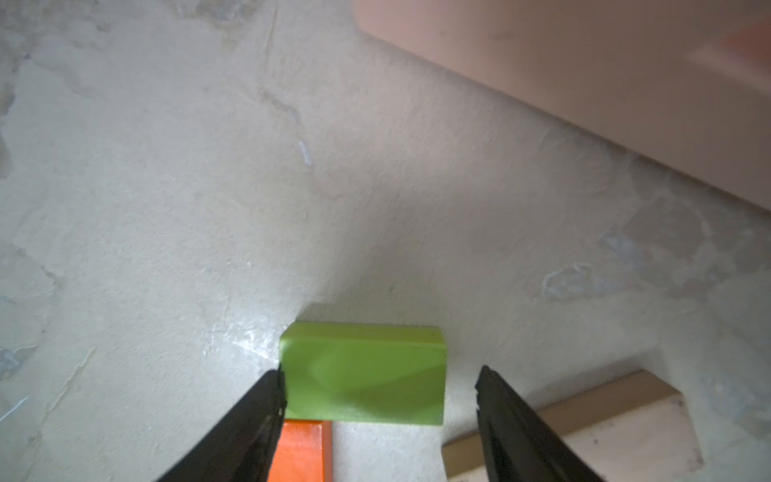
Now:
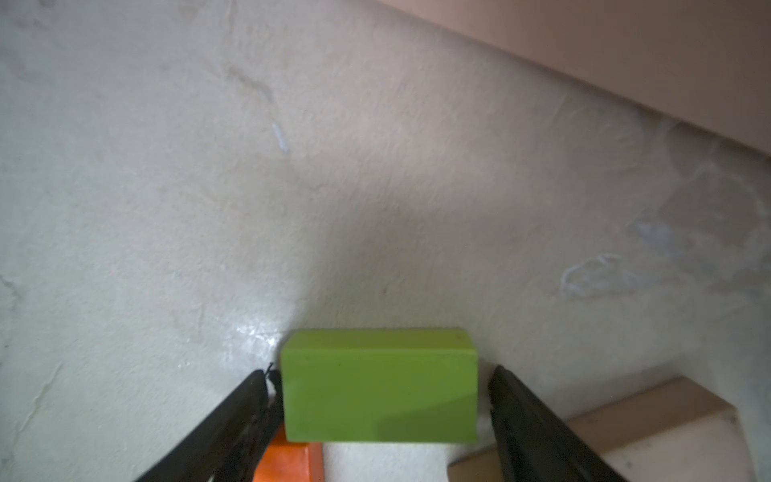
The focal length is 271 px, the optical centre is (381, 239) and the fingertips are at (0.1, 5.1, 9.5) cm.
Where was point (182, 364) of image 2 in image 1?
[207, 350]
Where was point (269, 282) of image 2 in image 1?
[289, 279]
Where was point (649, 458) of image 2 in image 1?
[612, 435]
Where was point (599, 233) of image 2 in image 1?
[574, 245]
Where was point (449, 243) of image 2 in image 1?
[448, 249]
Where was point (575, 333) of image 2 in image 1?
[554, 330]
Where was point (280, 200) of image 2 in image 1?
[303, 207]
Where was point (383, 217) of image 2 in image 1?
[392, 225]
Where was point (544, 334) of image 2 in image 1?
[527, 330]
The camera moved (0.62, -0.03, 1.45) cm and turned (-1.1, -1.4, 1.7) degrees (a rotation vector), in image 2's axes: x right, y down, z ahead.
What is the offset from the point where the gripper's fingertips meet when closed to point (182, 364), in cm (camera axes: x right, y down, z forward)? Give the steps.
Same point in image 1: (207, 350)
Lens distortion: small
Corrected for the turn = (207, 350) rotated by (1.1, 1.4, -1.7) degrees = (221, 347)
Disparity in x = 221 − 182 = 39 px
Pixels from centre = 221 − 381 = -160 px
Depth = (focal length × move right − pixels from centre × move ahead) / disparity = (271 × 0.62 − (-160) × 1.45) / 39 = (168.02 − (-232)) / 39 = 400.02 / 39 = 10.3 cm
Right of the camera ≈ -7.6 cm
Down from the camera ≈ 4.4 cm
From the fingertips = (right, down, depth) − fingertips = (-7.6, 4.4, 10.3) − (0.1, 5.1, 9.5) = (-7.7, -0.7, 0.8) cm
Between the fingers? no
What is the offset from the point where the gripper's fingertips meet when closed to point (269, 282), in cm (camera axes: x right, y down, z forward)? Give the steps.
Same point in image 1: (289, 279)
Lens distortion: small
Corrected for the turn = (289, 279) rotated by (1.1, 1.4, -1.7) degrees = (298, 276)
Disparity in x = 298 − 269 = 29 px
Pixels from centre = 298 − 381 = -83 px
Depth = (focal length × move right − pixels from centre × move ahead) / disparity = (271 × 0.62 − (-83) × 1.45) / 29 = (168.02 − (-120.35)) / 29 = 288.37 / 29 = 9.9 cm
Right of the camera = (x − centre x) × depth / focal length = (269 − 381) × 9.9 / 271 = -4.1 cm
Down from the camera = (y − centre y) × depth / focal length = (282 − 239) × 9.9 / 271 = 1.6 cm
From the fingertips = (right, down, depth) − fingertips = (-4.1, 1.6, 9.9) − (0.1, 5.1, 9.5) = (-4.2, -3.5, 0.4) cm
Between the fingers? no
